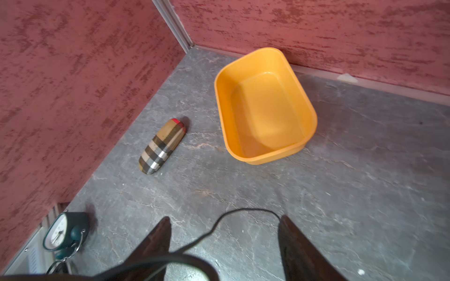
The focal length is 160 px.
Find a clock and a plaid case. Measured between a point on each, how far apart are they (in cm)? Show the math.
Clock: at (58, 231), depth ≈ 41.2 cm
Plaid case: at (160, 146), depth ≈ 41.6 cm
Gap across the image ≈ 33.8 cm
Depth gap = 41.6 - 41.2 = 0.4 cm
Distance = √(gap across the image² + depth gap²) = √(33.8² + 0.4²) = 33.8 cm
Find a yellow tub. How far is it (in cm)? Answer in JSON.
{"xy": [268, 156], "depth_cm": 26.4}
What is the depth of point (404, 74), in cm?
28.5
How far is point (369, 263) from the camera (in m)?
0.218
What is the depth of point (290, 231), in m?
0.077
